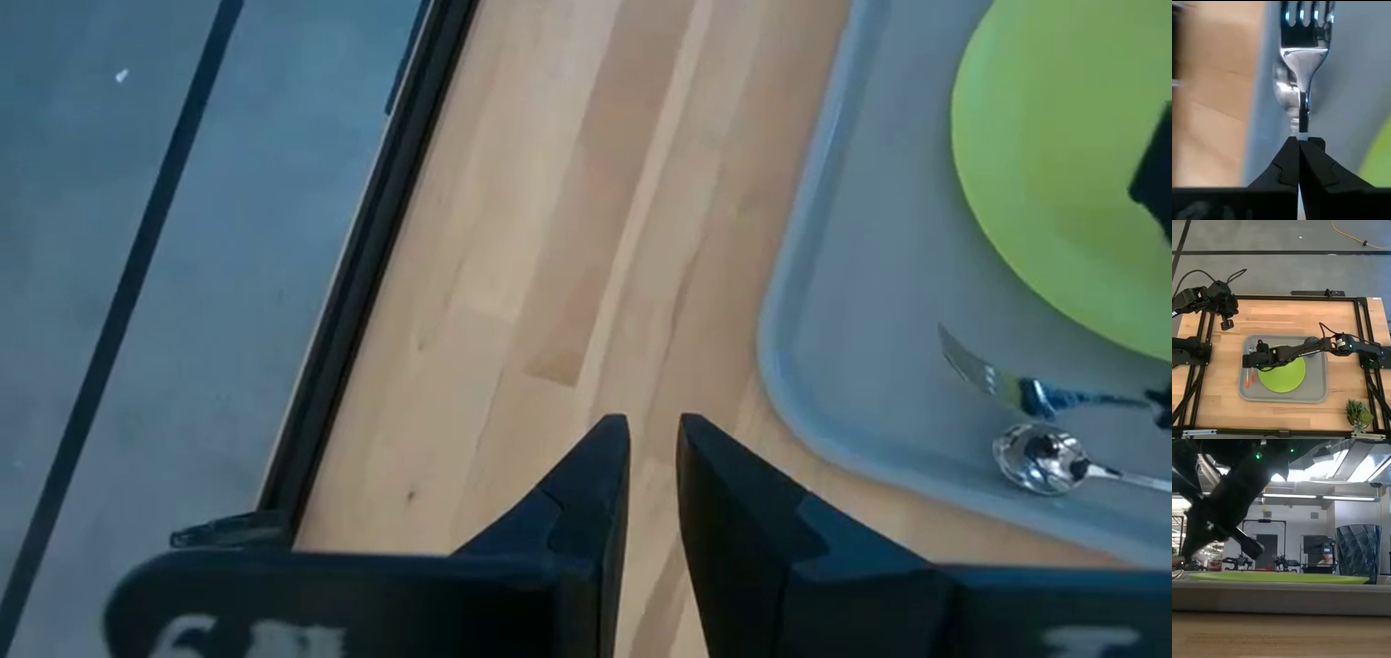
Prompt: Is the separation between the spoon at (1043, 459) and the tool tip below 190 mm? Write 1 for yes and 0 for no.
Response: 0

